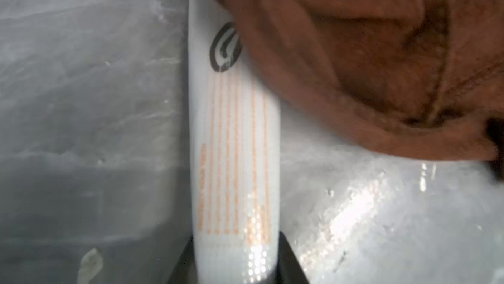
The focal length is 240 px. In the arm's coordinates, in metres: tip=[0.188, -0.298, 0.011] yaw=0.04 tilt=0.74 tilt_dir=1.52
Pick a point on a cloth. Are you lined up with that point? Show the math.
Cloth: pixel (374, 22)
Where the gripper would land if lowered straight down: (244, 243)
Offset right in the picture ≈ 0.053 m
Offset up in the picture ≈ 0.082 m
Picture right, in the arm's axes = (cos(yaw), sin(yaw)) = (cos(0.04), sin(0.04)) = (0.999, 0.040)
Picture up, in the arm's axes = (-sin(yaw), cos(yaw)) = (-0.040, 0.999)
Move = offset right · picture right + offset up · picture up = 0.053 · (0.999, 0.040) + 0.082 · (-0.040, 0.999) = (0.050, 0.084) m
New position = tip + move = (0.188, -0.298) + (0.050, 0.084) = (0.238, -0.214) m
Length of the move = √(0.050² + 0.084²) = 0.098 m
Lined up (within 0.02 m)? 0.098 ≥ 0.02, so no
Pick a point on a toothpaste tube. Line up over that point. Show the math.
Toothpaste tube: pixel (232, 134)
Where the gripper would land if lowered straight down: (244, 243)
Offset right in the picture ≈ -0.006 m
Offset up in the picture ≈ 0.037 m
Picture right, in the arm's axes = (cos(yaw), sin(yaw)) = (cos(0.04), sin(0.04)) = (0.999, 0.040)
Picture up, in the arm's axes = (-sin(yaw), cos(yaw)) = (-0.040, 0.999)
Move = offset right · picture right + offset up · picture up = -0.006 · (0.999, 0.040) + 0.037 · (-0.040, 0.999) = (-0.007, 0.037) m
New position = tip + move = (0.188, -0.298) + (-0.007, 0.037) = (0.181, -0.261) m
Length of the move = √((-0.007)² + 0.037²) = 0.038 m
Already lined up (within 0.02 m)? 0.038 ≥ 0.02, so no
